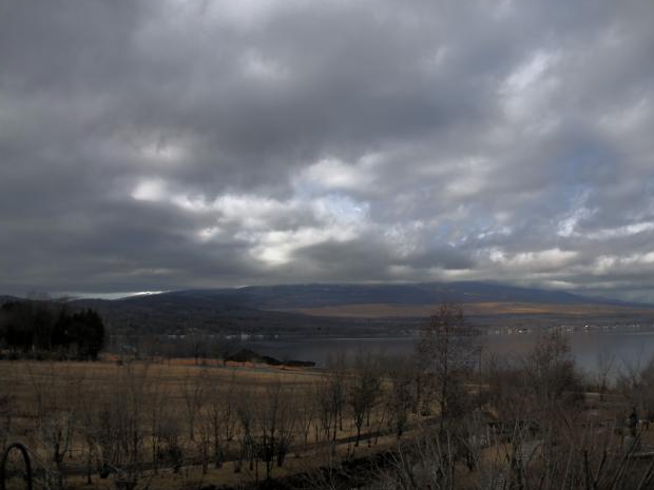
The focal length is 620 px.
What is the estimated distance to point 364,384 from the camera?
37807 millimetres

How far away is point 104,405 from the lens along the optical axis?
2631cm

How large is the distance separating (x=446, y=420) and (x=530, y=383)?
645 centimetres

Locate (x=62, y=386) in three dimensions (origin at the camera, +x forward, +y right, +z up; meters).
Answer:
(37.49, -15.87, -8.50)

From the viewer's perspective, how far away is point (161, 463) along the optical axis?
26373mm

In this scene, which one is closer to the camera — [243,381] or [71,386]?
[71,386]

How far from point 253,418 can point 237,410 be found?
829 millimetres

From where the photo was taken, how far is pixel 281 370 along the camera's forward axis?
76.7m

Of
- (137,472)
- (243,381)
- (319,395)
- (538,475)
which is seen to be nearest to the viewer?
(538,475)

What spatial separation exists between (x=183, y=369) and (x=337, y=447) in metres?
40.8

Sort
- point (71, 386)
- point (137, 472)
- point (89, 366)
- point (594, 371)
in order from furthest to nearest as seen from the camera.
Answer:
point (89, 366)
point (594, 371)
point (71, 386)
point (137, 472)

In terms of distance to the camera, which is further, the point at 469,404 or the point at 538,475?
the point at 469,404

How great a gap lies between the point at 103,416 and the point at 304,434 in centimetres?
1205

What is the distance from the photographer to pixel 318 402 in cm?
3491

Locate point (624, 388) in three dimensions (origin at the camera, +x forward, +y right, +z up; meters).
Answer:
(37.47, 17.94, -8.65)

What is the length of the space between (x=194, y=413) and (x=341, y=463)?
7596mm

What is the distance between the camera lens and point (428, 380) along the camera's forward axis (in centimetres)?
3232

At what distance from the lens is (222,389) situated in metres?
35.4

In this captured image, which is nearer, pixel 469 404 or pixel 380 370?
pixel 469 404

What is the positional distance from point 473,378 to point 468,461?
2396 cm

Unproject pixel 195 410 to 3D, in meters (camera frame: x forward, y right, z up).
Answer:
(31.84, -6.70, -8.46)

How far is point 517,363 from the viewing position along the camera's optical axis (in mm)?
44768

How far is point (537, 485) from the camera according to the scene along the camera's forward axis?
30.9 ft
